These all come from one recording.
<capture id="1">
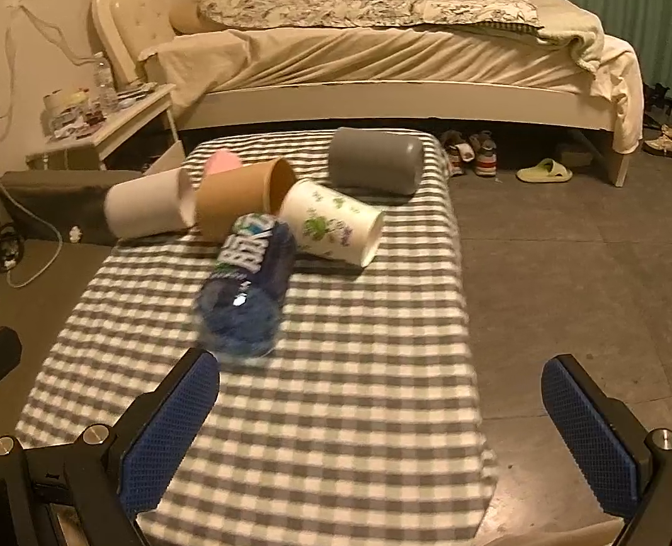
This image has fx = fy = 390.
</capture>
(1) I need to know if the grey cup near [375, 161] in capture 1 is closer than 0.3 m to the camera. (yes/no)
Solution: No.
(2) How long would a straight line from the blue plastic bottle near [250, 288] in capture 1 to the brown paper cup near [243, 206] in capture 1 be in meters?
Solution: About 0.103 m.
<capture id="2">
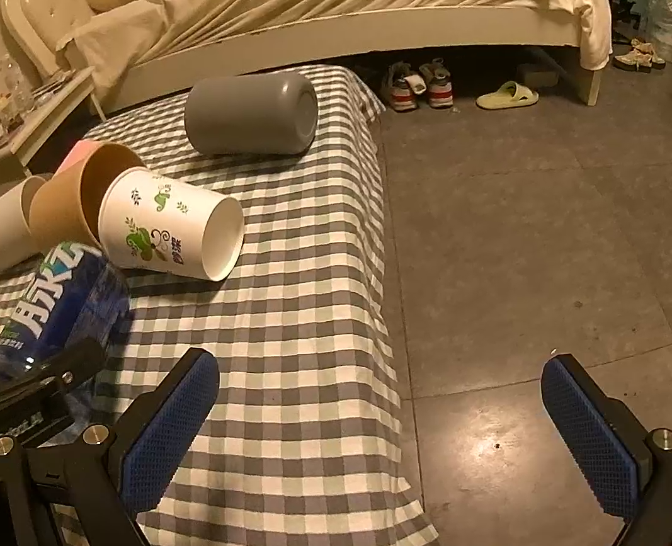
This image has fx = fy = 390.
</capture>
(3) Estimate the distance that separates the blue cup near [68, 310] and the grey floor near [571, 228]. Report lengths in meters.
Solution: About 1.000 m.
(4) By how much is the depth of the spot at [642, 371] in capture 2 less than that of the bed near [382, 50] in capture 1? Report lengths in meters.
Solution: 0.544 m.
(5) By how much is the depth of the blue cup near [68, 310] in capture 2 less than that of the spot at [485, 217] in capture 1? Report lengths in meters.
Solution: 1.045 m.
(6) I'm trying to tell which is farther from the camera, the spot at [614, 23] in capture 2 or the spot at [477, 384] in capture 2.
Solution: The spot at [614, 23] in capture 2.
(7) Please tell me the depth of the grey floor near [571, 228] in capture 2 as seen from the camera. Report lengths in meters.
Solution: About 0.840 m.
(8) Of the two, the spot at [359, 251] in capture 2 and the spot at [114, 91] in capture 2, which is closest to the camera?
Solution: The spot at [359, 251] in capture 2.
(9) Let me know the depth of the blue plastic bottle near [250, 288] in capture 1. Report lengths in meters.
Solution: About 0.274 m.
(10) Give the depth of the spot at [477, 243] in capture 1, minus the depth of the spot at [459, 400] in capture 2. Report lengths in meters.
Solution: 0.470 m.
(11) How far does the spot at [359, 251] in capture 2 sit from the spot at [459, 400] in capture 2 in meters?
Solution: About 0.529 m.
